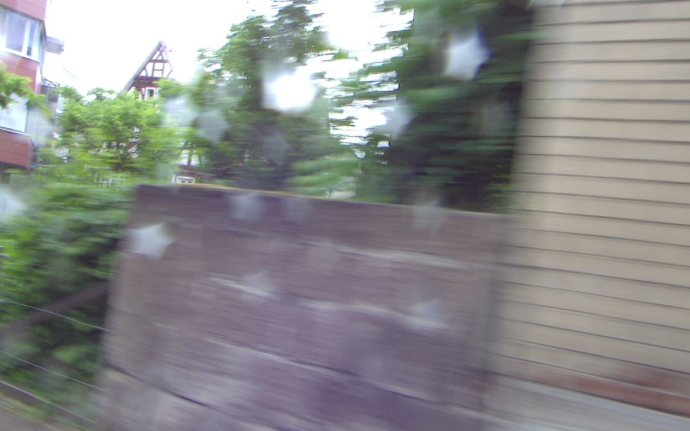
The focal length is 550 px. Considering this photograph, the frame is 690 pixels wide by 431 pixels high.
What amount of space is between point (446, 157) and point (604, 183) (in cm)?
112

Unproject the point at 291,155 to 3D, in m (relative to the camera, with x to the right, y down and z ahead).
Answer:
(-0.62, -0.64, 6.22)

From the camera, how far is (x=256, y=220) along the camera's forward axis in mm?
3056

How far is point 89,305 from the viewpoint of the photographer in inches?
161

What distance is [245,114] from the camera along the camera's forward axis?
6426 millimetres

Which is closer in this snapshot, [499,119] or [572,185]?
[572,185]

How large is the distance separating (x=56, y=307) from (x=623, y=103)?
4.22 meters

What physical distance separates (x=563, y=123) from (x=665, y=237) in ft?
1.93

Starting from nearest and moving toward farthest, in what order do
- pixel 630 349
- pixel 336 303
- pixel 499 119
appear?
1. pixel 630 349
2. pixel 336 303
3. pixel 499 119

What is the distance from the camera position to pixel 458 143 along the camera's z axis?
3.20 metres

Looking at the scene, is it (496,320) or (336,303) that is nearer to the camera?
(496,320)

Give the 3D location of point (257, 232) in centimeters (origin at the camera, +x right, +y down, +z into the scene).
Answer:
(-50, 9, 306)

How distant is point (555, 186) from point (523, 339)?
2.11 feet

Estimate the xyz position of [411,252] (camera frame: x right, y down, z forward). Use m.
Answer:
(0.31, 0.18, 2.69)

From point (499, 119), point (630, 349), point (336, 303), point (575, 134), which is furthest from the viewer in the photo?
point (499, 119)

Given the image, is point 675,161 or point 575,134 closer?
point 675,161

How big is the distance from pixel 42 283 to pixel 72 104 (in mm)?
16797

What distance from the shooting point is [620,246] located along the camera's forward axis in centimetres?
236

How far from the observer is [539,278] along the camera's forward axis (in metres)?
2.43

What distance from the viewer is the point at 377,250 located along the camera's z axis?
275 cm

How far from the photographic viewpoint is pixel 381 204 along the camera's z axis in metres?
3.16

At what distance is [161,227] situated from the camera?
3384 millimetres

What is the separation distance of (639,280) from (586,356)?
14.1 inches
